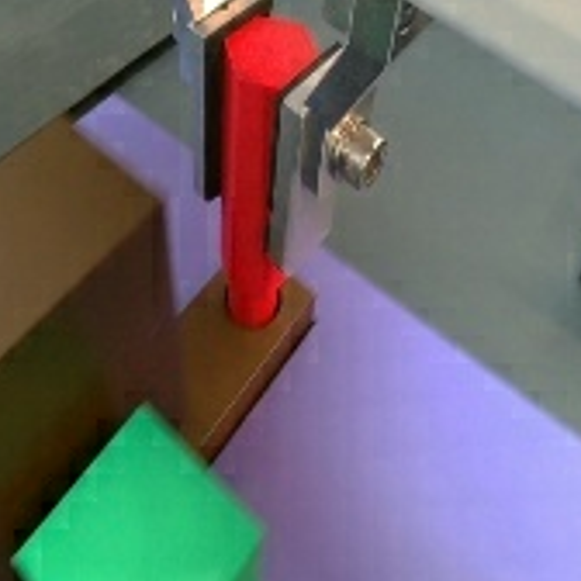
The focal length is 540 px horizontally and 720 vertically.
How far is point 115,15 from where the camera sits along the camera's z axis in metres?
0.339

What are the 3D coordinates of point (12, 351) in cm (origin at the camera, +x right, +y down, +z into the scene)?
(-4.2, 0.7, 7.7)

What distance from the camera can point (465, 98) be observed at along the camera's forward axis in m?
0.361

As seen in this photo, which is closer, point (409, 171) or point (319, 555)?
point (319, 555)

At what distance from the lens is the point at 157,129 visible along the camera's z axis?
0.234m

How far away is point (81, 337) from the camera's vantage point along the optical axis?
8.9 cm

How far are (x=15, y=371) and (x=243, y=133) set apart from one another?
7.0cm

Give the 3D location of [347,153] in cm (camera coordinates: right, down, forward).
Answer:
(1.1, -2.1, 11.4)

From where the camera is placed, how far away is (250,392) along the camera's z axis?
0.542ft

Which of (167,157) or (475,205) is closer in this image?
(167,157)

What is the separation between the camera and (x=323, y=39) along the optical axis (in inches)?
15.27

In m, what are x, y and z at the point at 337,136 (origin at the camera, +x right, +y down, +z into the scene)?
(0.009, -0.024, 0.115)

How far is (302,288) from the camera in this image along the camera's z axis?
18.1 cm

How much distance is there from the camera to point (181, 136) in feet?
1.055

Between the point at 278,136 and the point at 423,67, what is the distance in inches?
11.05

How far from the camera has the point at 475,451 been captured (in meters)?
0.166

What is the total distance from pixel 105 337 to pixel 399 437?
0.330ft

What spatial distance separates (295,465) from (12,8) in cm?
26.6

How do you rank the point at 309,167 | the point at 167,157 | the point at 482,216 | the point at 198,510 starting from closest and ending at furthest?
the point at 198,510, the point at 309,167, the point at 167,157, the point at 482,216

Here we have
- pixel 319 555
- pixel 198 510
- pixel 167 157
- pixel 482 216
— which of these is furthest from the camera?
pixel 482 216

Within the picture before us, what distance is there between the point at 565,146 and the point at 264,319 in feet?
0.827

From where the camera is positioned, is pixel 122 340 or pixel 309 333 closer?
pixel 122 340

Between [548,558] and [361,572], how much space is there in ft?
0.165
